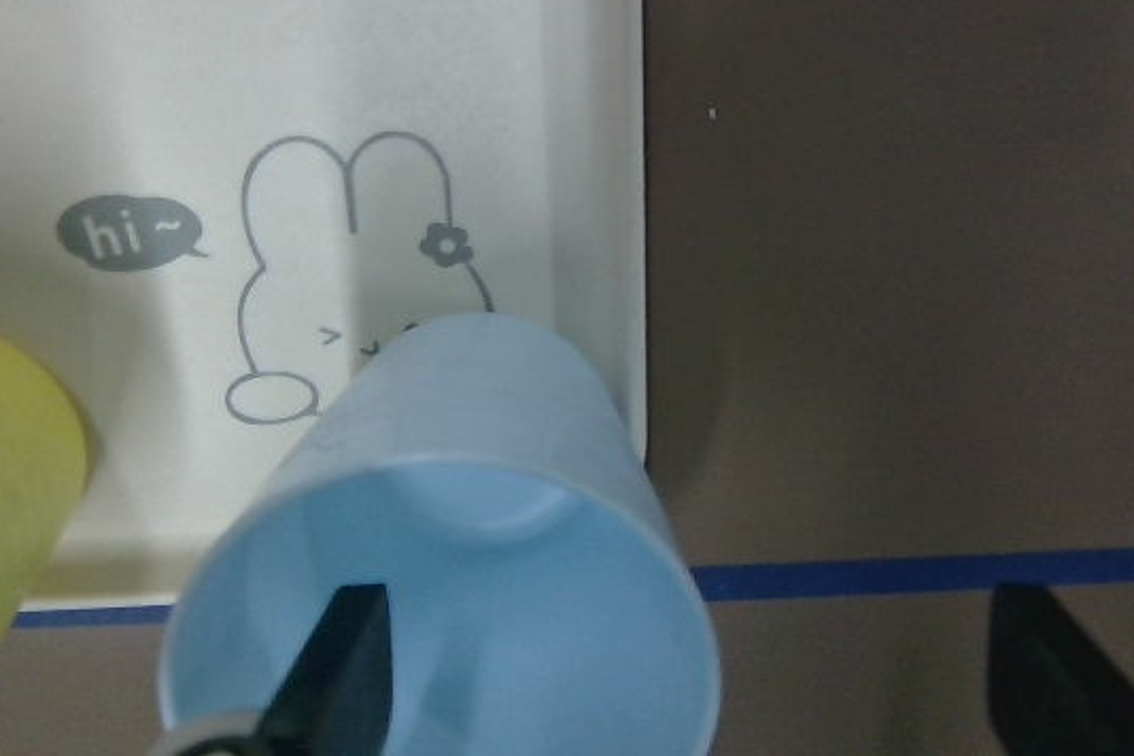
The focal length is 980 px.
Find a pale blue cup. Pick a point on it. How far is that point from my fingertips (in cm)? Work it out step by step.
Where the fingertips would meet: at (699, 603), depth ~ 16.0 cm
Pale blue cup: at (572, 648), depth ~ 18.2 cm
Forward = object depth - fingertip depth = 18.2 - 16.0 = 2.2 cm
Right of the fingertips ~ -2.2 cm
Down from the fingertips ~ 1.6 cm
Total distance = sqrt(forward**2 + right**2 + down**2) = sqrt(2.2**2 + (-2.2)**2 + 1.6**2) = 3.5 cm
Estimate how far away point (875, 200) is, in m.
0.209
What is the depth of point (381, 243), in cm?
20.4
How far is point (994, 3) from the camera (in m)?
0.199
